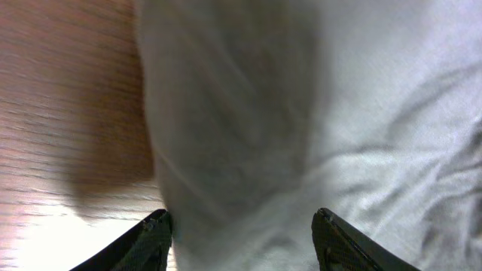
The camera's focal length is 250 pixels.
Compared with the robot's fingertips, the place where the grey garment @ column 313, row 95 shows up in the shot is higher.
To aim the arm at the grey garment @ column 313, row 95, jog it 39 mm right and 34 mm up.
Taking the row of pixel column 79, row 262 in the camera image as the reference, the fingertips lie above it.
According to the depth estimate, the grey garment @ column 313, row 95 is 133 mm from the camera.
